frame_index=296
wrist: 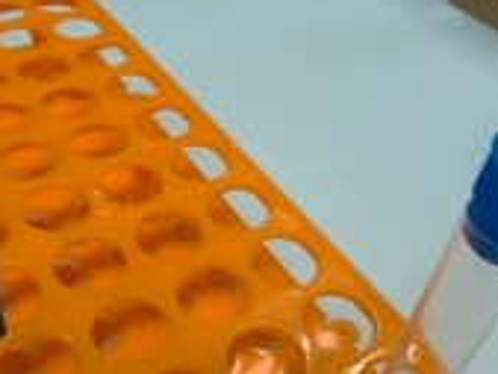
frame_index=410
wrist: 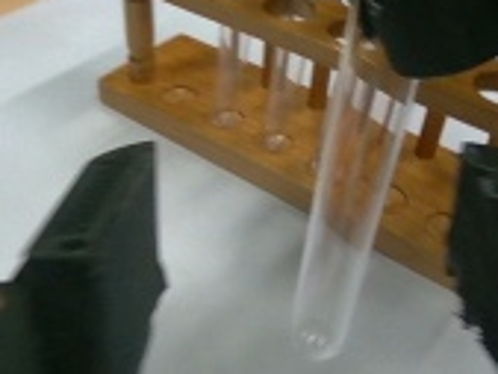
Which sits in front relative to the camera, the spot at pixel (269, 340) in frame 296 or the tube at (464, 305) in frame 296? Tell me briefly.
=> I'd say the tube at (464, 305) in frame 296.
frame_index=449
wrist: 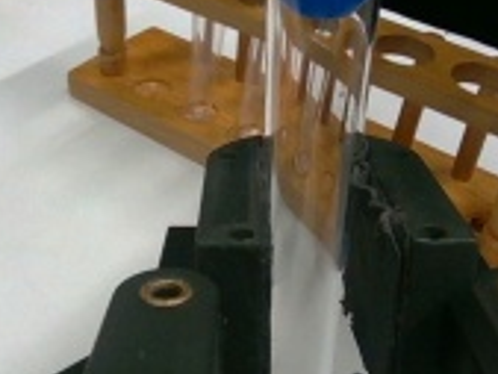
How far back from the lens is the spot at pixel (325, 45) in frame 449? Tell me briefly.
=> The spot at pixel (325, 45) in frame 449 sits about 0.069 meters away.
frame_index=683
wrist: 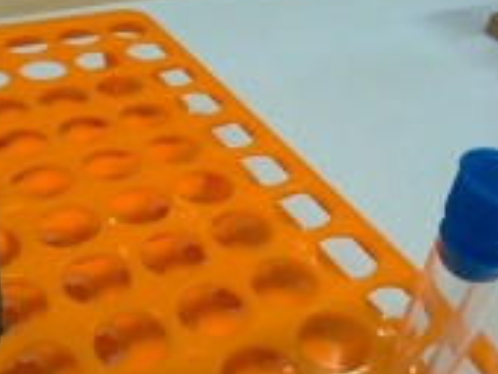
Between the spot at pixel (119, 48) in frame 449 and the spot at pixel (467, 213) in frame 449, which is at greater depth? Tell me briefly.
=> The spot at pixel (119, 48) in frame 449.
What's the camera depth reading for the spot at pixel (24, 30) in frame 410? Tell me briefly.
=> Somewhere near 0.403 meters.
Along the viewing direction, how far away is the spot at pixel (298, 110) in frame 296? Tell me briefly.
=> Maybe 0.313 meters.
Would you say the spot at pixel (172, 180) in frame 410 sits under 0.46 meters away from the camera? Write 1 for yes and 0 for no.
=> 1
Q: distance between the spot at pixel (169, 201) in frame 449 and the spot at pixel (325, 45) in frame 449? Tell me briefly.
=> I get 0.223 meters.
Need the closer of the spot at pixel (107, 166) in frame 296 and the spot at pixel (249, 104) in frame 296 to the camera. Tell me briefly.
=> The spot at pixel (107, 166) in frame 296.
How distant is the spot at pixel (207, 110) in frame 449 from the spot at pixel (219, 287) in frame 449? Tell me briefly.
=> My estimate is 0.244 meters.
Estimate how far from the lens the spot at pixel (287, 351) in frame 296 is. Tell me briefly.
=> 0.153 meters from the camera.
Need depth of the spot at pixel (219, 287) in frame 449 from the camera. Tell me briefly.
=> About 0.077 meters from the camera.
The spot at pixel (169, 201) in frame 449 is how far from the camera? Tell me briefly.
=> It's 0.286 meters away.
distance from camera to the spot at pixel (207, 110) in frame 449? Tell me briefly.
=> Somewhere near 0.316 meters.
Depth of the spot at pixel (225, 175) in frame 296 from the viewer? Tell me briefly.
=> It's about 0.194 meters away.
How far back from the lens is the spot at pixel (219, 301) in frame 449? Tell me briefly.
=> It's roughly 0.071 meters from the lens.
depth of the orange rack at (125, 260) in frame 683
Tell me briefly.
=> Maybe 0.176 meters.
